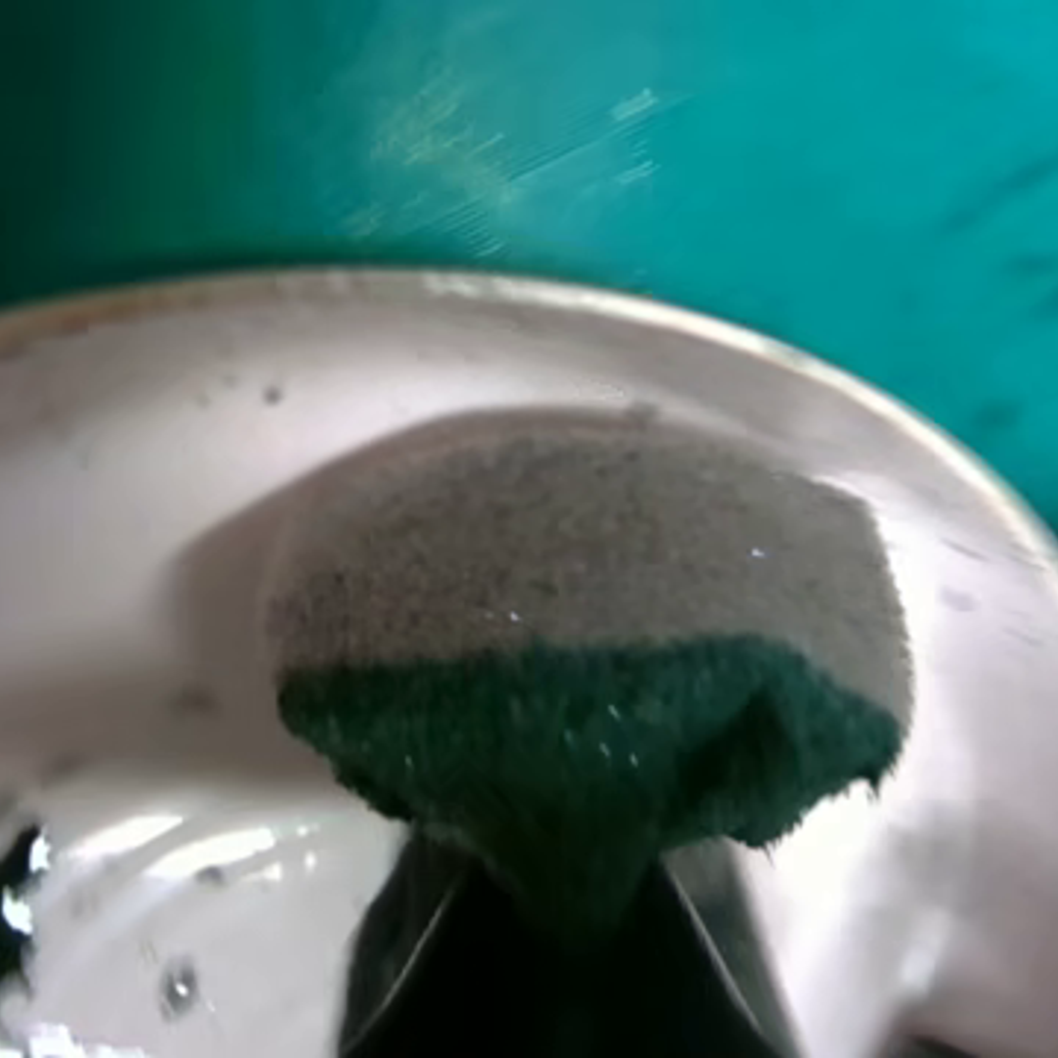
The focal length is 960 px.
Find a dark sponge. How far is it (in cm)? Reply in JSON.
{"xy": [568, 759], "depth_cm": 7.3}
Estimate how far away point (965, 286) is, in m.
0.102
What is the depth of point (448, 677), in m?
0.076
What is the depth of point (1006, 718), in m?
0.116
